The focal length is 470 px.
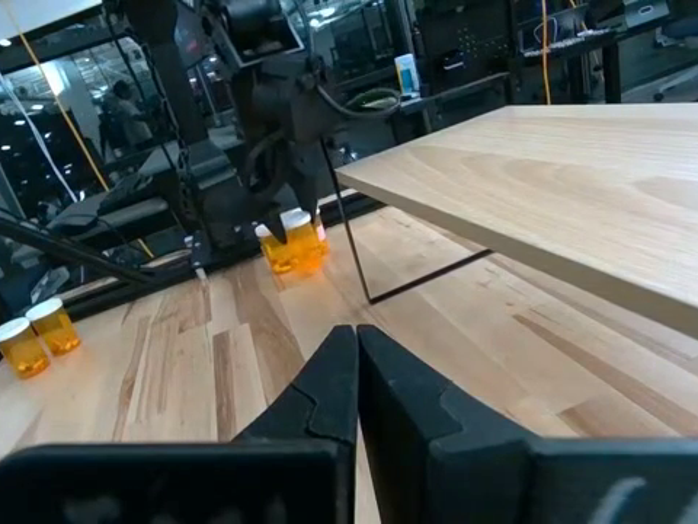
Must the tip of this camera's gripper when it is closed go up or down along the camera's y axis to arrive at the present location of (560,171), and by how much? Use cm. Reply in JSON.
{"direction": "up", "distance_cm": 6.9}

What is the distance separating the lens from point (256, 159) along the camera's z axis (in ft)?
1.686

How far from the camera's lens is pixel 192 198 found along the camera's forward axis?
67.7cm

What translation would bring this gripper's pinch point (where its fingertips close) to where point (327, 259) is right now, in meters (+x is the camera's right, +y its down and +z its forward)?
(-0.033, -0.021, 0.537)

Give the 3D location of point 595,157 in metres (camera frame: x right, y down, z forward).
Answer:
(0.135, -0.057, 0.268)

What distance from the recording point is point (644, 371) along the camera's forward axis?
1.053 feet

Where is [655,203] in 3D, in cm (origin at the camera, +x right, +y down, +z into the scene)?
(12.7, -2.5, 20.4)

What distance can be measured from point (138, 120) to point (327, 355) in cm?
395.4

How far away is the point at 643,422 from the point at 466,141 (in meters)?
0.225

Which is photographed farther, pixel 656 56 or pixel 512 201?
pixel 656 56

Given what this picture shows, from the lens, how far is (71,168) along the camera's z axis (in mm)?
3423

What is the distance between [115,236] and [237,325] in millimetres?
649

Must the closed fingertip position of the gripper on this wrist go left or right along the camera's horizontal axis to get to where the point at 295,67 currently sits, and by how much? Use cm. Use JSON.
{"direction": "left", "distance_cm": 5.3}

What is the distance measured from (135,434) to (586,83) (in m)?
3.645

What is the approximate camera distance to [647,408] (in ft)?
0.966

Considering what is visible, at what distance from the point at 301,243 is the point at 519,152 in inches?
14.05

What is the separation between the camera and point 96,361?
21.66 inches

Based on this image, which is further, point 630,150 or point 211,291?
point 211,291

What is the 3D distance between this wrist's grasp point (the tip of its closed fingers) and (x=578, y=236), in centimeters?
12.8

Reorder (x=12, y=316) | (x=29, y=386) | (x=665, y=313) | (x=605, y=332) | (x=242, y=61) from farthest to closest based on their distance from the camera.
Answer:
1. (x=12, y=316)
2. (x=29, y=386)
3. (x=242, y=61)
4. (x=605, y=332)
5. (x=665, y=313)

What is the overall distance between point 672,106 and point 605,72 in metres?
3.278

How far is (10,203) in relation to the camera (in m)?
2.655

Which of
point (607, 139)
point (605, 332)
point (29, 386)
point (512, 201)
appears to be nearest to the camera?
point (512, 201)

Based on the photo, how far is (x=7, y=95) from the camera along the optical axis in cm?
324.6

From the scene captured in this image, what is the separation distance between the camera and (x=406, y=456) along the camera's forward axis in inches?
2.64

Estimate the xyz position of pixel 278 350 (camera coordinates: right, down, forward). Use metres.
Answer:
(-0.071, 0.088, 0.468)
